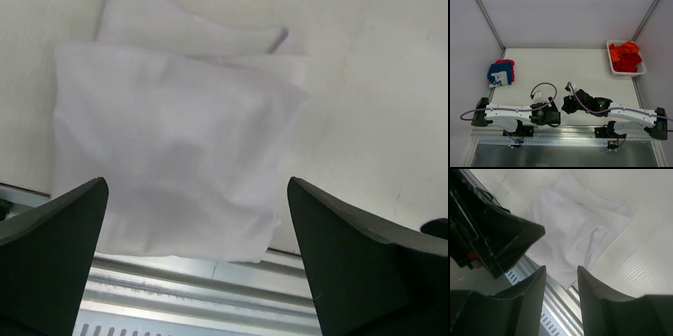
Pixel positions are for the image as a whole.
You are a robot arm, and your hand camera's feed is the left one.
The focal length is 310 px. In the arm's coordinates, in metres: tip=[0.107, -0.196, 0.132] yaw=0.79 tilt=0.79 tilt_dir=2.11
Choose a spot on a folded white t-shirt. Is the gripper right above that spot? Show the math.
Folded white t-shirt: at (174, 152)
Where the gripper would land: (158, 151)
Gap right in the image ≈ 0.013 m
Gap up in the image ≈ -0.002 m
Image right, in the arm's axes = (cos(yaw), sin(yaw)) = (cos(0.79), sin(0.79)) = (0.704, 0.710)
Image up, in the arm's axes = (-sin(yaw), cos(yaw)) = (-0.710, 0.704)
Move = gap right × image right + gap up × image up = 0.013 × (0.704, 0.710) + (-0.002) × (-0.710, 0.704) = (0.011, 0.008) m
Target = tip + move = (0.107, -0.196) + (0.011, 0.008) = (0.118, -0.188) m
Length of the move = √(0.011² + 0.008²) = 0.014 m
Lined up (within 0.02 m)? 0.014 < 0.02, so yes
